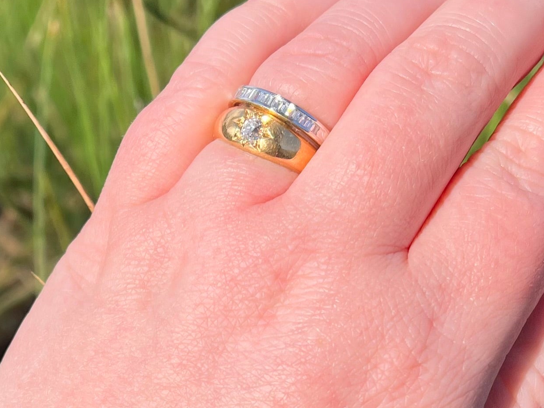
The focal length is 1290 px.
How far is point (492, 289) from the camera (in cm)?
22.3
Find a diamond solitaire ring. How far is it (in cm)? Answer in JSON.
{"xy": [271, 128], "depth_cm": 23.6}
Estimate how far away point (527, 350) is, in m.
0.234
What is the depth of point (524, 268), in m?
0.224
